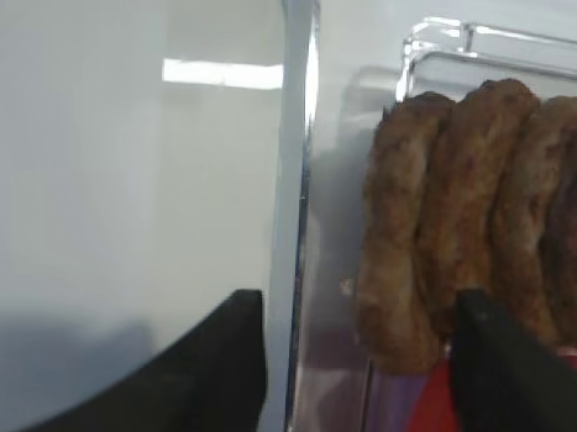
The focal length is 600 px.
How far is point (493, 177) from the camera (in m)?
0.177
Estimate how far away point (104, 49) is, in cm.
21.6
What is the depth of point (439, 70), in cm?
23.8
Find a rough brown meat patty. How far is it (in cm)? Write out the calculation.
Pixel: (399, 340)
Opposite edges: (396, 372), (408, 98)
Apparent size = sqrt((408 - 396)^2 + (372 - 98)^2) = 274 px
True size ≈ 7.7 cm
Depth = focal length * true size / apparent size = 600 * 7.7 / 274 = 16.9 cm
